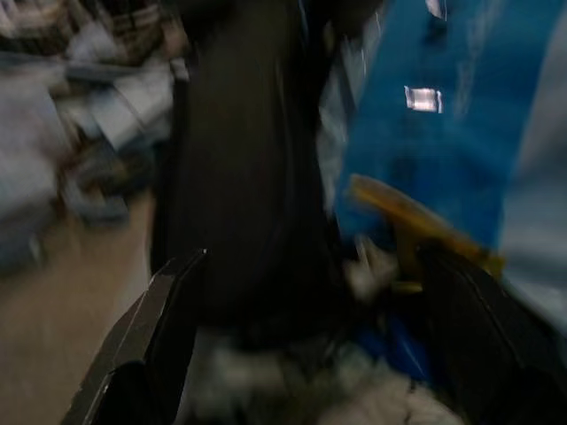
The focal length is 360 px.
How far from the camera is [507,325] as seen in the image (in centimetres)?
7.2

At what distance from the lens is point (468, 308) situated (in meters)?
0.081

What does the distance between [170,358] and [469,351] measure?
6.6 cm

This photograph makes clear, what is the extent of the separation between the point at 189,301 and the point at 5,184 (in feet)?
0.927

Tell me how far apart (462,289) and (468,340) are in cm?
1.1

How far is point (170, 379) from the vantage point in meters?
0.077

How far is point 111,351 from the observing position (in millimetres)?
67

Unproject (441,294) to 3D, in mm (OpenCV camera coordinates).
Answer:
(41, 23, 94)

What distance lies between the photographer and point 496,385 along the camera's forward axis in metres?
0.070

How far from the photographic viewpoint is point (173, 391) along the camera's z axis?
0.077m

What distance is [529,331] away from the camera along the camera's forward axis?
70 millimetres

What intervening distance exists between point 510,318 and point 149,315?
0.075 m

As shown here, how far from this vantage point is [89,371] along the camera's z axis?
0.065m

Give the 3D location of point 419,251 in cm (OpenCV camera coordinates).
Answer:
(4.0, 1.3, 10.5)

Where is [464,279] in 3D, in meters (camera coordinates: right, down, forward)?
(0.042, 0.017, 0.084)

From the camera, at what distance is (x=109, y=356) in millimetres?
67
